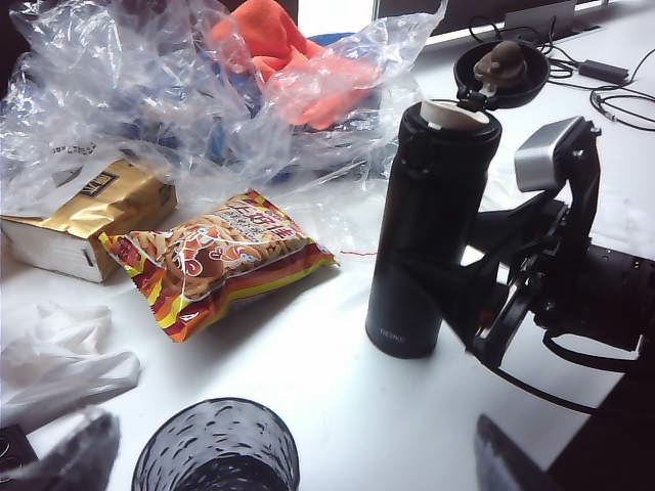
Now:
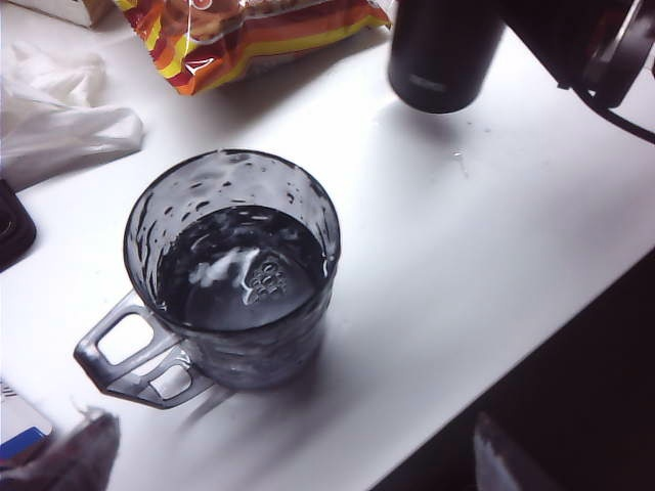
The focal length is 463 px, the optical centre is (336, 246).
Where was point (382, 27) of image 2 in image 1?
[334, 265]
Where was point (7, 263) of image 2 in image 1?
out of view
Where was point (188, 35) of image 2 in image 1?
[183, 295]
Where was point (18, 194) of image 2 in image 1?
[28, 436]
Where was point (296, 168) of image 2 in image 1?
[264, 409]
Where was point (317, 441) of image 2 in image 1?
out of view
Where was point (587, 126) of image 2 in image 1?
hidden
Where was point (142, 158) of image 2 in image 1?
[137, 393]
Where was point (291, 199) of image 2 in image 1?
[261, 431]
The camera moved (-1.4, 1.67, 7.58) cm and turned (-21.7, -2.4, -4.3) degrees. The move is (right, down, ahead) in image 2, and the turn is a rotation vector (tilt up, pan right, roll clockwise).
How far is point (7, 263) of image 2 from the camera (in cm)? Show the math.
Same point in image 1: out of view, so can't triangulate
Estimated depth ≈ 25.4 cm
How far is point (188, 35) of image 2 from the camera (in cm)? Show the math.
Same point in image 1: (183, 295)
Lens distortion: small
Corrected for the turn = (183, 295) rotated by (21.7, 2.4, 4.3) degrees = (203, 105)
Shift in y = 105 - 35 = 70 px
Pixels from centre = 105 - 246 = -141 px
Depth = (focal length * move down - pixels from centre * move ahead) / shift = (463 * 1.67 - (-141) * 7.58) / 70 = (773.21 - (-1068.78)) / 70 = 1841.99 / 70 = 26.3 cm
